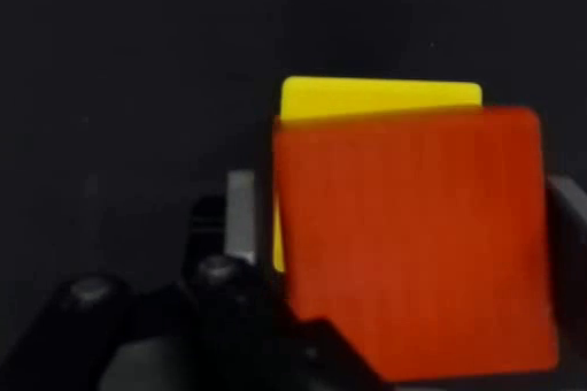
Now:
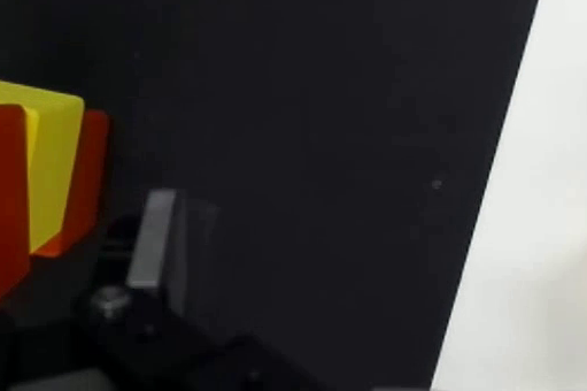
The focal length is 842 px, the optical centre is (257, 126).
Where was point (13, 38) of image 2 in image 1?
[299, 49]
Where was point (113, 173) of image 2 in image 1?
hidden
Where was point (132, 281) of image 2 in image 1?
on the gripper
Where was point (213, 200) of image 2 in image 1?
hidden
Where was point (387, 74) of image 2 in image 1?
out of view
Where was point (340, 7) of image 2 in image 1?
out of view
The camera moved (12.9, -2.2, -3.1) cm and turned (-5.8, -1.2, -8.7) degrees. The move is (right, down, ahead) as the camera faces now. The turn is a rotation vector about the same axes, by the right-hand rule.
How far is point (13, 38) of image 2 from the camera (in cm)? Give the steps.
Same point in image 1: (299, 49)
Lens distortion: small
With the camera's turn undone = (299, 49) rotated by (5.8, 1.2, 8.7) degrees = (335, -29)
Shift in x = 335 − 13 = 322 px
Pixels from centre = 335 − 257 = 78 px
Depth = (focal length × move right − pixels from centre × move ahead) / shift = (842 × 12.9 − 78 × (-3.1)) / 322 = (10861.8 − (-241.8)) / 322 = 11103.6 / 322 = 34.5 cm
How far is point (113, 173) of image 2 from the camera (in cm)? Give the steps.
Same point in image 1: hidden, so can't triangulate
Depth ≈ 35.2 cm
